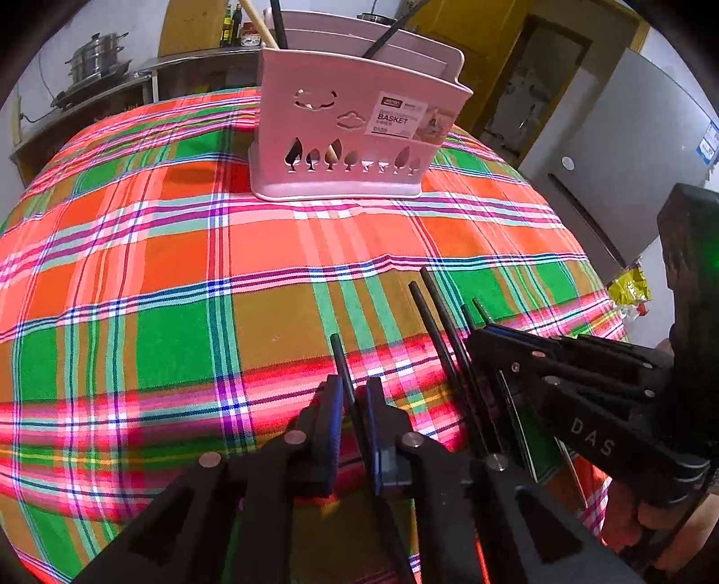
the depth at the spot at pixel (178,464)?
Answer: 8.9 centimetres.
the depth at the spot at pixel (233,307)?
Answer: 13.3 centimetres.
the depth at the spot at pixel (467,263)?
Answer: 19.4 centimetres.
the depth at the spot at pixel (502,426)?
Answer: 13.4 centimetres.
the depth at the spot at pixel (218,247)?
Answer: 14.8 centimetres.
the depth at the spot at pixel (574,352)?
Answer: 12.3 centimetres.
